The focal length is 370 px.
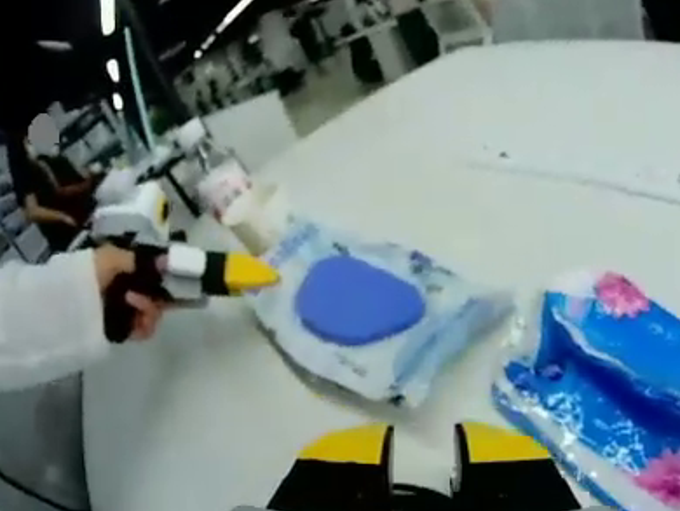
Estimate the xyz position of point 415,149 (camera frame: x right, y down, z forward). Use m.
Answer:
(0.098, -0.143, 0.472)

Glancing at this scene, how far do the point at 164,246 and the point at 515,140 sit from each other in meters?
0.379

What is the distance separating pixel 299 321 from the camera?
291 mm

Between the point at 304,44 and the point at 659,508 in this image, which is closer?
the point at 659,508

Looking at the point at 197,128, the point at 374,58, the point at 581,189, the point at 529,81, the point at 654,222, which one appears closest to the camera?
the point at 654,222

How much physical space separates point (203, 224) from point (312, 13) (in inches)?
168.97

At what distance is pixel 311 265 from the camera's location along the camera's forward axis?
335 millimetres

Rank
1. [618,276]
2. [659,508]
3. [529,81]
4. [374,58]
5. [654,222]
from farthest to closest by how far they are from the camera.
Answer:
1. [374,58]
2. [529,81]
3. [654,222]
4. [618,276]
5. [659,508]

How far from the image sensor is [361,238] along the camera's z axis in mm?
331

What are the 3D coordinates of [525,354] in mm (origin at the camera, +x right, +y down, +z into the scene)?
(104, 58, 186)

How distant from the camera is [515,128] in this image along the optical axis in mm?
399

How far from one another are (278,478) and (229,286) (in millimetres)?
158

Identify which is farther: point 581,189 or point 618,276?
point 581,189

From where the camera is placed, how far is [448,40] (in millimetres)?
2397

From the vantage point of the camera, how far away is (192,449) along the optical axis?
0.254m

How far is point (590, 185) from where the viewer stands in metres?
0.263

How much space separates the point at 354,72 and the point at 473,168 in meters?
4.212

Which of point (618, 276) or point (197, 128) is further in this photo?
point (197, 128)

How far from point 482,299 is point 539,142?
242mm

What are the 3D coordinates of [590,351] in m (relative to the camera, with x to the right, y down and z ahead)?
(0.117, 0.047, 0.142)

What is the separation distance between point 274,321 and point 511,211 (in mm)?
222

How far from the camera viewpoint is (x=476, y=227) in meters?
0.294

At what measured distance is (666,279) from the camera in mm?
165
